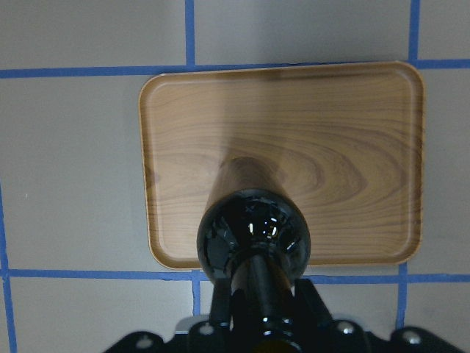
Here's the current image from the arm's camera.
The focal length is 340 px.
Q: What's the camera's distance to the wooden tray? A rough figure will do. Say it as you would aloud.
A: Fifteen inches
